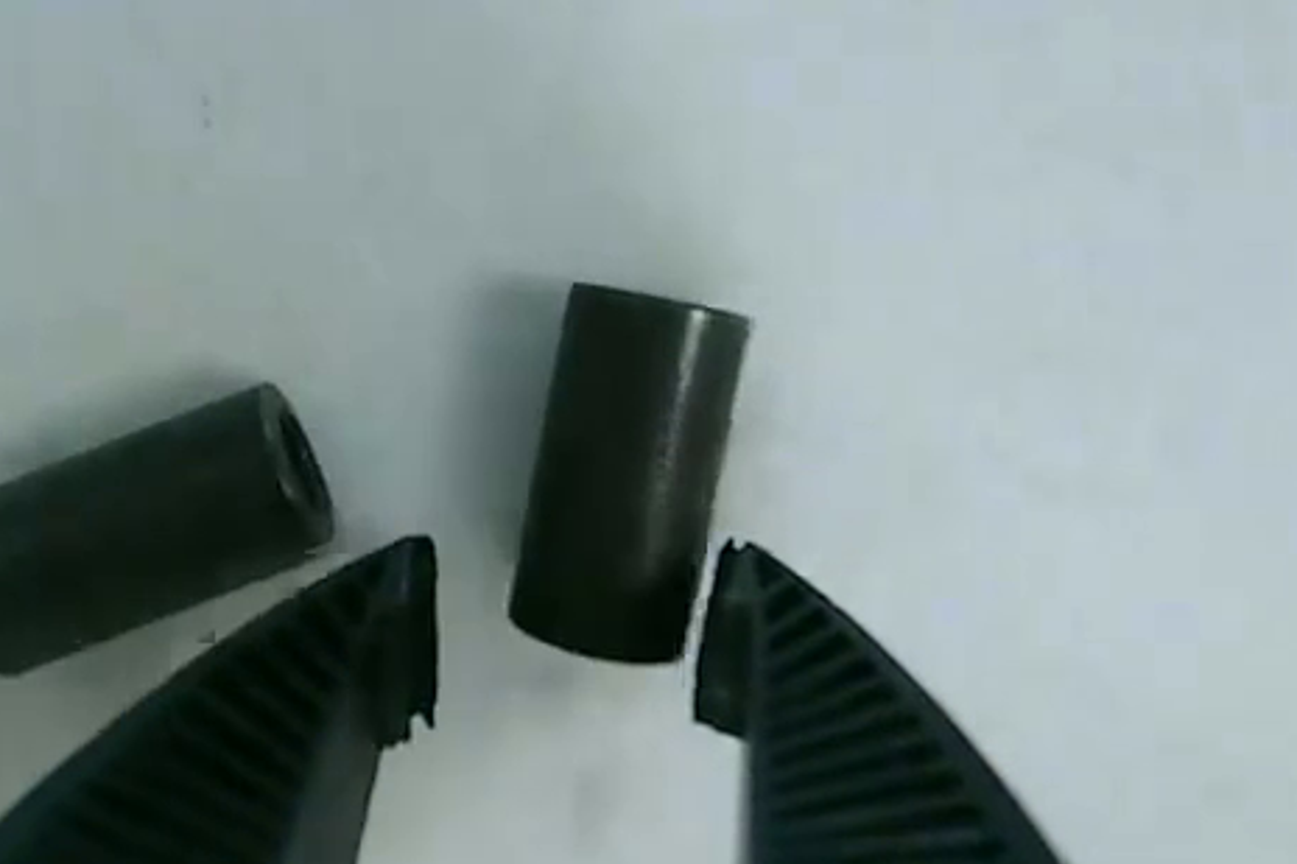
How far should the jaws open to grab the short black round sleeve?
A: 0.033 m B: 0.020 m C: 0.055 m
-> B
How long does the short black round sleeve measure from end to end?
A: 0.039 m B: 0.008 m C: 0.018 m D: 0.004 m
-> A
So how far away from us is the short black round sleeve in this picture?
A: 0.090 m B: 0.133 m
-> B
